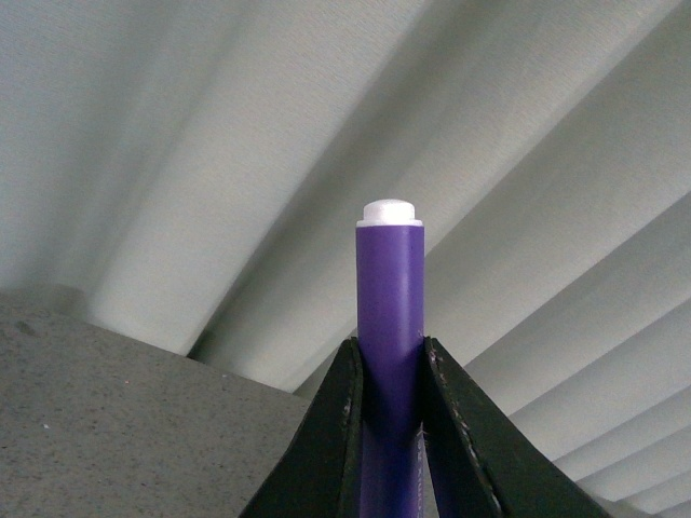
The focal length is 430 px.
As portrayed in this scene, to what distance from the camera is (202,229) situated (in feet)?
1.087

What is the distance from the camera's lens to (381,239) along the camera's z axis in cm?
8.9

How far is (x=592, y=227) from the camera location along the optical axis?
0.379 metres

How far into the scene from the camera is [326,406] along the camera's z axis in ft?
0.244

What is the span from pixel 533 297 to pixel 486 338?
0.063m

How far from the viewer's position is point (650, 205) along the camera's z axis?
0.361 meters

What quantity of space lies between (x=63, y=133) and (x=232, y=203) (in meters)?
0.125

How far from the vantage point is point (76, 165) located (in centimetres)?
32.1

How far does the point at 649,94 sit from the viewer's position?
0.337 meters

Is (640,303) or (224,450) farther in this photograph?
(640,303)

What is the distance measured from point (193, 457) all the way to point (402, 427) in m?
0.322

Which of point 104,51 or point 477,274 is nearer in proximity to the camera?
point 104,51

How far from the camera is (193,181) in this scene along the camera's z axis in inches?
12.41

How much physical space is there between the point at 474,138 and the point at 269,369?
301 mm

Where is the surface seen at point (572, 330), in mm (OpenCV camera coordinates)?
(262, 75, 492)

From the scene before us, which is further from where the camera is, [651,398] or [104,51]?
[651,398]

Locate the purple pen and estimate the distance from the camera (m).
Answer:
[390, 312], 0.089 m

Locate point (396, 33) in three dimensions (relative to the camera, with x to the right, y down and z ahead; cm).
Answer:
(3.0, -13.6, 25.1)
